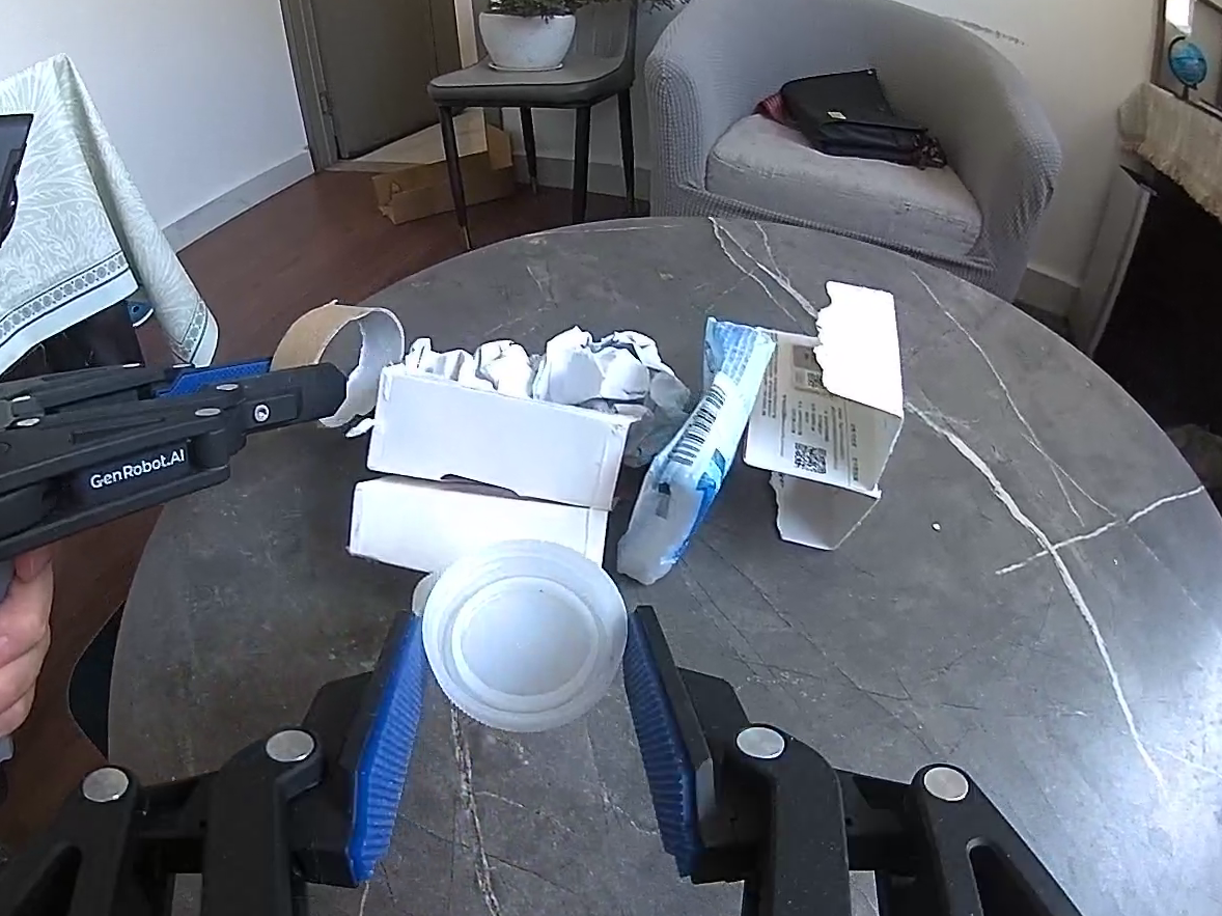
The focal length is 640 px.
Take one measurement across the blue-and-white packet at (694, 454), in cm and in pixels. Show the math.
Actual span: about 8.2 cm
Endpoints: (644, 583), (746, 326)
Apparent span = sqrt((746 - 644)^2 + (583 - 326)^2) = 277 px
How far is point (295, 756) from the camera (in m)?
0.075
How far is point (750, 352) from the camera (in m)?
0.173
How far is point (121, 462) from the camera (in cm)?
12.3
